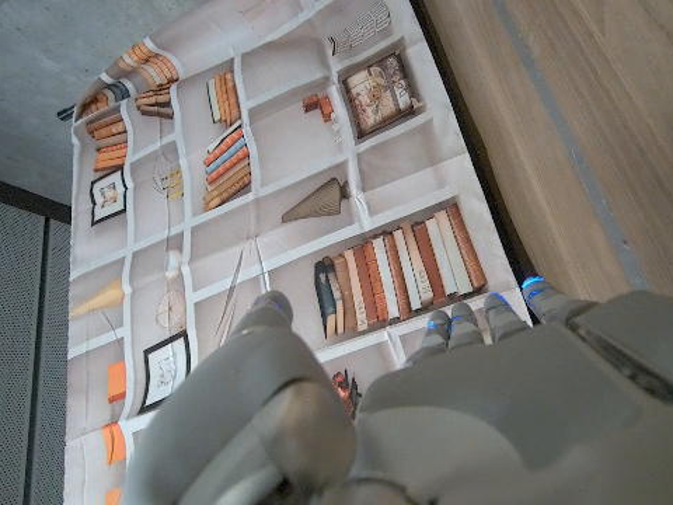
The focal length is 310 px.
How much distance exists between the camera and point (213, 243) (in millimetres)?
627

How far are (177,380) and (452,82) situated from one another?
677 mm

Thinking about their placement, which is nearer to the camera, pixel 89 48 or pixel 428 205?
pixel 428 205

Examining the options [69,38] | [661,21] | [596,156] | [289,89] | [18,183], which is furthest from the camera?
[18,183]

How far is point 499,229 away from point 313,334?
12.94 inches

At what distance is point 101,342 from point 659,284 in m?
0.823

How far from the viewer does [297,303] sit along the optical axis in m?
0.525

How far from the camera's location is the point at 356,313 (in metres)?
0.477

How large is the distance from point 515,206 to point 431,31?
1.268 ft

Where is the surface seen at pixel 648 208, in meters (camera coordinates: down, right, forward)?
(-0.025, 0.191, 0.167)

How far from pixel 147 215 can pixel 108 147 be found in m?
0.231

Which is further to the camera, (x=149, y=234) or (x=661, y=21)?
(x=149, y=234)

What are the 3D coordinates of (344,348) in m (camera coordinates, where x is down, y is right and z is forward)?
(0.134, 0.014, 0.466)

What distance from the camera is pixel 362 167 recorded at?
55.3 cm

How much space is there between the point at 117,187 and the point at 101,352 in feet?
1.085

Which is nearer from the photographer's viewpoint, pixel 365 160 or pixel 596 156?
pixel 596 156

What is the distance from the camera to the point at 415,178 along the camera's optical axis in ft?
1.628

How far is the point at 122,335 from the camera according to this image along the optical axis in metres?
0.642

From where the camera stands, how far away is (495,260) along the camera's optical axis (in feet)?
1.359

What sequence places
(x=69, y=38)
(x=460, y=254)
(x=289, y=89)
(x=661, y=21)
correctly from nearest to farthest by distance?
(x=661, y=21) → (x=460, y=254) → (x=289, y=89) → (x=69, y=38)

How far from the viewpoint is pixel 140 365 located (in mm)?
609

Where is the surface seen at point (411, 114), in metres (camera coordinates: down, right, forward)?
(-0.224, 0.136, 0.548)

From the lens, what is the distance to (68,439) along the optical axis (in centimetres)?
61.8
